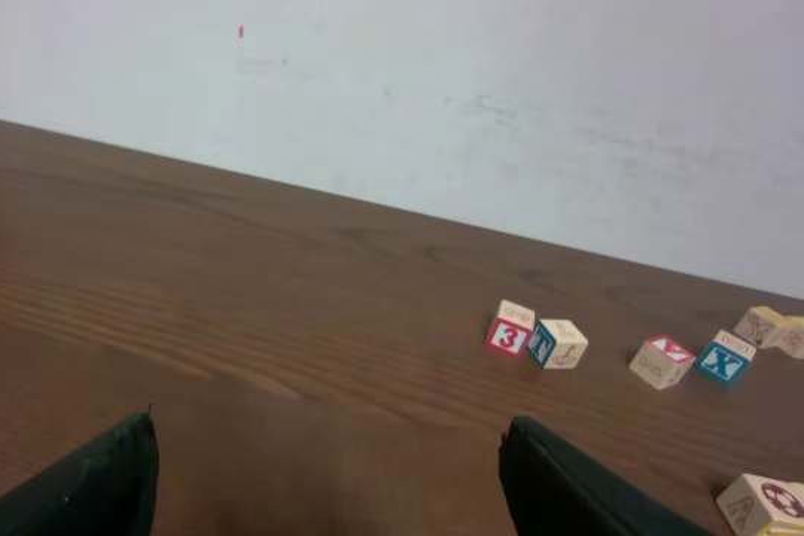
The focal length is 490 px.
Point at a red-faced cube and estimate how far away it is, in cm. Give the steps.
Position in the image: (511, 329)
Edges: (502, 350), (521, 306)
Size in pixels = √((521 − 502)² + (350 − 306)²) = 48 px
Actual size ≈ 4.0 cm
Distance from the camera = focal length × actual size / size in pixels = 490 × 4.0 / 48 = 40.8 cm
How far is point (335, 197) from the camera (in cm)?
61.0
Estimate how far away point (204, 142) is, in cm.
61.0
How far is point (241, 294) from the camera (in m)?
0.408
